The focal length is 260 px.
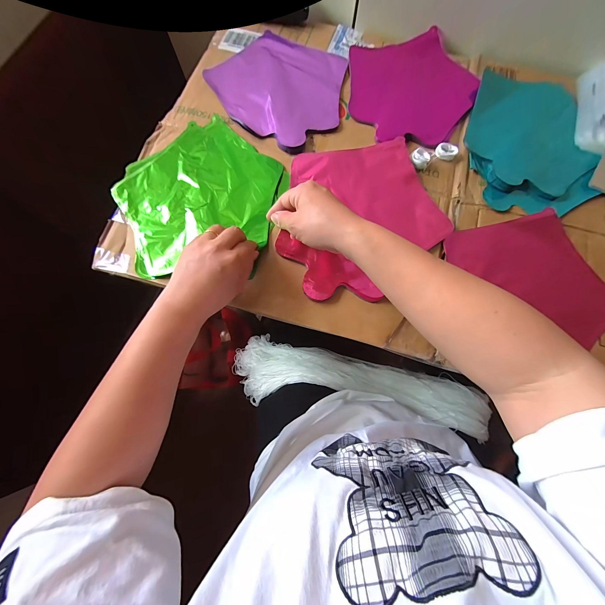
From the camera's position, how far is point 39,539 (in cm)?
18.0

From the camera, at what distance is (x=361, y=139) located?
41.7 centimetres

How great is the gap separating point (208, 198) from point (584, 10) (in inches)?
26.68

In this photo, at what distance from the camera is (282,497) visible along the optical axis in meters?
0.21

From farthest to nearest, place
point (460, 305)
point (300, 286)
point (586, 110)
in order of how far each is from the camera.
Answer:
1. point (586, 110)
2. point (300, 286)
3. point (460, 305)

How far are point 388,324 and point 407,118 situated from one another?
1.177ft

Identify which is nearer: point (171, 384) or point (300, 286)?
point (171, 384)

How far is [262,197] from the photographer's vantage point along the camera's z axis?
37.9cm

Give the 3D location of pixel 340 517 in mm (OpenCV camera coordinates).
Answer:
(27, 152, 183)

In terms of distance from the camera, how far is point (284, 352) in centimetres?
51.4

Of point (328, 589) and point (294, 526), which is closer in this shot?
point (328, 589)

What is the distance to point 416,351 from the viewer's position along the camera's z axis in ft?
1.10

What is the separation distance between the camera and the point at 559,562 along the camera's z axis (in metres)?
0.14

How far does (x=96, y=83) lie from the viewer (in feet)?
2.13

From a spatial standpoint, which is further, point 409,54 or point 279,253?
point 409,54

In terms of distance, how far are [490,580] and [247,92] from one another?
0.62 meters

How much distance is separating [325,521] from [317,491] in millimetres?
21

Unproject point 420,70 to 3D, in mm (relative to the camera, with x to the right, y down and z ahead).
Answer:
(213, -419, 469)

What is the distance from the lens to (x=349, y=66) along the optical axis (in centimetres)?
46.0

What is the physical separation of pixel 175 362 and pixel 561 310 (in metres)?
0.51

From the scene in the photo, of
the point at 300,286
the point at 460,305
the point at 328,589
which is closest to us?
the point at 328,589

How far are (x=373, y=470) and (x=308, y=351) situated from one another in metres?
0.30

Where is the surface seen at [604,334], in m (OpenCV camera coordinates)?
(0.404, 0.043, 0.348)
